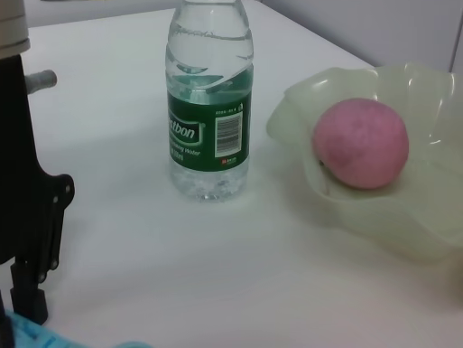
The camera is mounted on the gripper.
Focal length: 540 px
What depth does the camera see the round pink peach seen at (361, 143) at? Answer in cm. 37.7cm
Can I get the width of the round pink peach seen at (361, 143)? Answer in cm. 6.6cm
